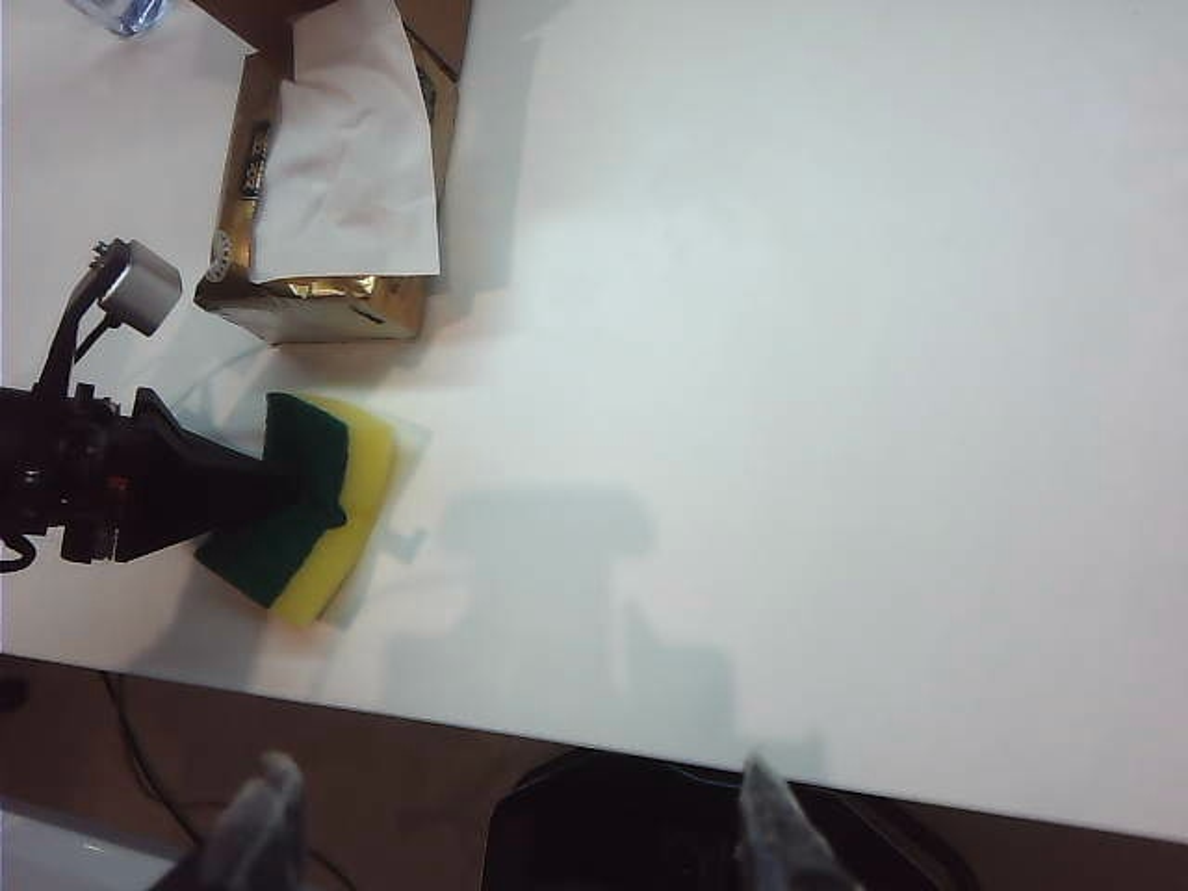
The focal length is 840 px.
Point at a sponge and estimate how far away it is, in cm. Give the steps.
Position in the image: (290, 561)
Edges: (258, 600), (346, 404)
Span in the image = √((346 - 258)² + (600 - 404)²) = 215 px
True span ≈ 10.4 cm
Depth = focal length · true span / span in the image = 840 · 10.4 / 215 = 40.6 cm
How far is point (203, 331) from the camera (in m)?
0.482
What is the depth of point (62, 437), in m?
0.340
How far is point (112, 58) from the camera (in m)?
0.577
